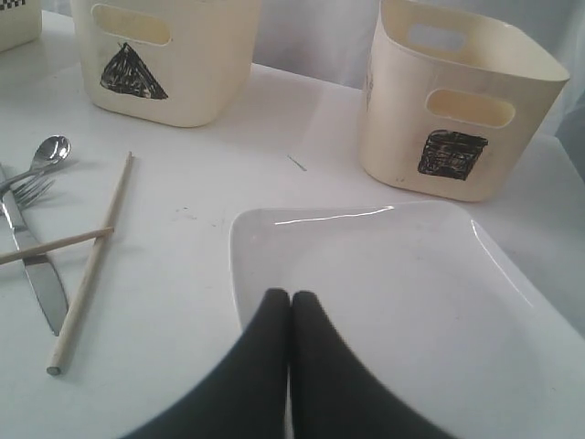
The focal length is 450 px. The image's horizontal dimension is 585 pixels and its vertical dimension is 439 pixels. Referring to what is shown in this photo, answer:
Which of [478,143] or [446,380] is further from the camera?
[478,143]

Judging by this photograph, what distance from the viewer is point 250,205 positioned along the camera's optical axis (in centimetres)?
41.7

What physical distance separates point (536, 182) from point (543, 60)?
0.154 metres

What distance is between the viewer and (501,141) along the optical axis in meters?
0.427

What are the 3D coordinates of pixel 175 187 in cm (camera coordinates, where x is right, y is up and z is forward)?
(-10.8, 1.3, 42.0)

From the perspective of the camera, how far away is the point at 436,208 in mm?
452

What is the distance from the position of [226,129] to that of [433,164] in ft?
0.772

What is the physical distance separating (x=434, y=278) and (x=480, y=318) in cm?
4.6

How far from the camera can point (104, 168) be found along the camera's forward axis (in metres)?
0.422

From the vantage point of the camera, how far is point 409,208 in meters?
0.446

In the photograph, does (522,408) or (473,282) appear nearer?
(522,408)

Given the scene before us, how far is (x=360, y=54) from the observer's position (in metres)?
0.736

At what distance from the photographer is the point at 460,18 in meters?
0.589

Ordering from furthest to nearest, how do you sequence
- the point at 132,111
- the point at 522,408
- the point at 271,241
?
the point at 132,111 > the point at 271,241 > the point at 522,408

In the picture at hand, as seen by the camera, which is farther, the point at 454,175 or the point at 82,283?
the point at 454,175

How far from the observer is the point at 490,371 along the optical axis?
0.313 m

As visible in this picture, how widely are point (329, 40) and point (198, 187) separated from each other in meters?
0.417

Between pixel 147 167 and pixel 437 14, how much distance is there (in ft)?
1.356

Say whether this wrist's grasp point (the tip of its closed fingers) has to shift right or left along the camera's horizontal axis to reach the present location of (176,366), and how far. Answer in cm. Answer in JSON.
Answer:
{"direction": "left", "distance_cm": 6.9}

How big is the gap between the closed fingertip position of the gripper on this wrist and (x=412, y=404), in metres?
0.203

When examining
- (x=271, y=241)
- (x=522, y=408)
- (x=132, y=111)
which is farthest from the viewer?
(x=132, y=111)

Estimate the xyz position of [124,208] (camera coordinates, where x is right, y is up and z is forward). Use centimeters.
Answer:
(-14.1, -0.7, 38.3)

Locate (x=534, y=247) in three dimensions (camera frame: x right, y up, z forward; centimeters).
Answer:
(23.6, -4.5, 44.1)

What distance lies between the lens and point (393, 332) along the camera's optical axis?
32.6 cm

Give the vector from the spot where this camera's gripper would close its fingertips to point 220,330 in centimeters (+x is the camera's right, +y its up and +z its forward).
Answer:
(-4.7, -5.5, 18.2)

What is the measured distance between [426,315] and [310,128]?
0.295 m

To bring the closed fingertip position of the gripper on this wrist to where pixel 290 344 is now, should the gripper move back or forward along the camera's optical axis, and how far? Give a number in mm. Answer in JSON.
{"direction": "back", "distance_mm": 28}
